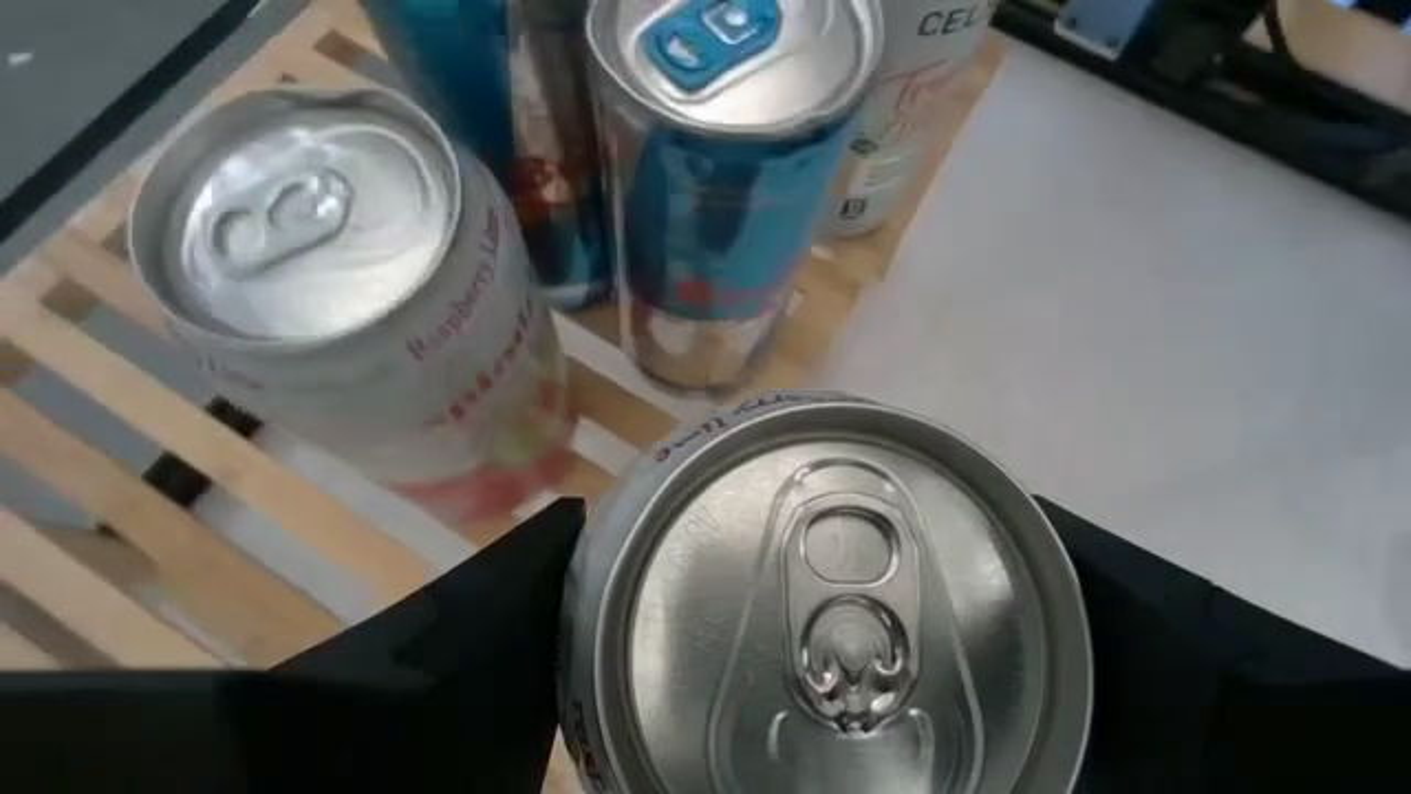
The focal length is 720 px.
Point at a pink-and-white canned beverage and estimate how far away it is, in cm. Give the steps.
Pixel: (325, 243)
Edge pixels: (222, 392), (515, 219)
Apparent span = sqrt((515 - 222)^2 + (392 - 219)^2) = 340 px
Physical span ≈ 5.9 cm
Depth = focal length * physical span / apparent span = 720 * 5.9 / 340 = 12.5 cm
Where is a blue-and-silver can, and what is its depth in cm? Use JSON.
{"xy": [733, 78], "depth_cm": 11.9}
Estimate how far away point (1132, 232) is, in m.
0.476
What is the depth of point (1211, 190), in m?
0.491
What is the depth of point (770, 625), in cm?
7.8
